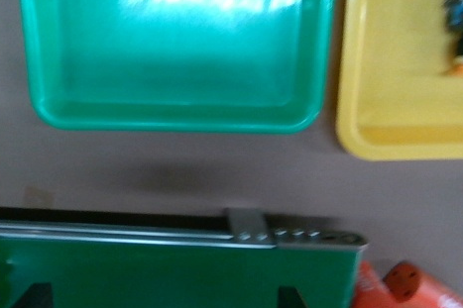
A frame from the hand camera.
If we drive the gripper forward 13 inches, do the fingertips stop short of the point where they'd be even with the yellow tray at (404, 110)?
A: Yes
B: No
-> B
Is it the green tray at (183, 23) or the orange cylinder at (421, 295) that is closer to the gripper's fingertips?
A: the green tray
B: the orange cylinder
-> A
To get to the green tray at (183, 23), must the yellow tray at (404, 110) move right or left in the picture?
A: left
B: right
-> A
Vertically in the frame, which direction is the green tray at (183, 23) from the yellow tray at (404, 110): down or up?
A: up
B: down
-> A
